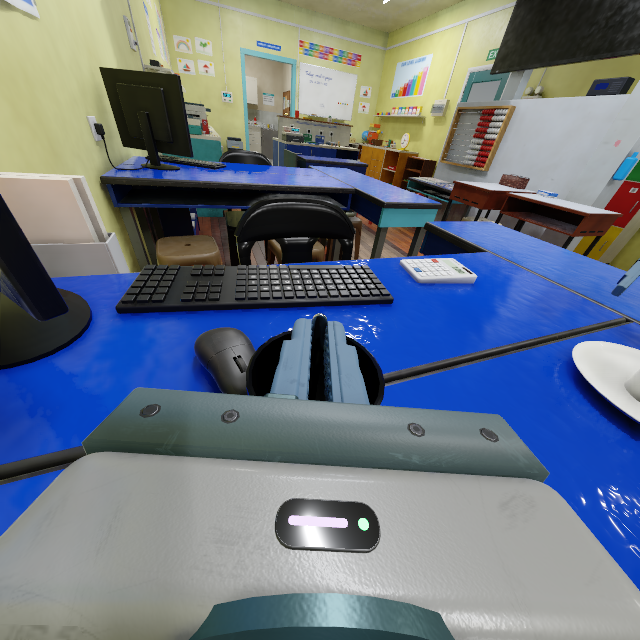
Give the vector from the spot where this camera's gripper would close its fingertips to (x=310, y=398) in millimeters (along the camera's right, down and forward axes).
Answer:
(-5, 45, 11)

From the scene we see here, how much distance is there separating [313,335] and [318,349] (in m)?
0.011

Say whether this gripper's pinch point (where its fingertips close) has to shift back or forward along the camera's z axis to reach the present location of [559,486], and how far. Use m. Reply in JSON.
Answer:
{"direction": "forward", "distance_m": 0.072}

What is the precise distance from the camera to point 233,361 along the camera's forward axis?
10.75 inches

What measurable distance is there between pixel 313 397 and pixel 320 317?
0.058 m

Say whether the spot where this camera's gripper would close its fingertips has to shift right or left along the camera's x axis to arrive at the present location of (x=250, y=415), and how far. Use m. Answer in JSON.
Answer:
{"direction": "left", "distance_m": 0.017}

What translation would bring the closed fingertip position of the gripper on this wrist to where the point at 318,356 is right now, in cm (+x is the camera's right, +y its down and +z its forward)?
(0.0, 1.5, 0.3)

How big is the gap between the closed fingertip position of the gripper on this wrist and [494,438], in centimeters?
10.9

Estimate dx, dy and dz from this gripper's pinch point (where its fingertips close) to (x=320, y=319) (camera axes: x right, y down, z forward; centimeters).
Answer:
(0.2, -0.9, -0.7)

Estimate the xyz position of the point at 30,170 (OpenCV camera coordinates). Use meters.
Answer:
(-0.754, -0.389, 0.658)

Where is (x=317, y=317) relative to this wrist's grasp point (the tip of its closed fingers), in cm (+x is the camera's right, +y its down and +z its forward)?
(0.0, -1.0, -0.8)

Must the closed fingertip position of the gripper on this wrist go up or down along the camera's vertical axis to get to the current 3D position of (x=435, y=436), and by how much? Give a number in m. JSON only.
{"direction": "down", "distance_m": 0.023}

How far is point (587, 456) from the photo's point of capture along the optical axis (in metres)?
0.263

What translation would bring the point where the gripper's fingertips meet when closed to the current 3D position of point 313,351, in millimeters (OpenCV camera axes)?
(-3, 12, 2)

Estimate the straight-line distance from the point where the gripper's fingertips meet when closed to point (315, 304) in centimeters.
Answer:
26.6

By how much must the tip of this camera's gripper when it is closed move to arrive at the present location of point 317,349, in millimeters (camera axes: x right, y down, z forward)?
(0, 11, 2)

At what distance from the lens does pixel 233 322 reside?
37.8 cm

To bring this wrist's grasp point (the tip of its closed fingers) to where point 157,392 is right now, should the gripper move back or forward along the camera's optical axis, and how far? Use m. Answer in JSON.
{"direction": "back", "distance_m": 0.091}

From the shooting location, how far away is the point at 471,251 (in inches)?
32.50
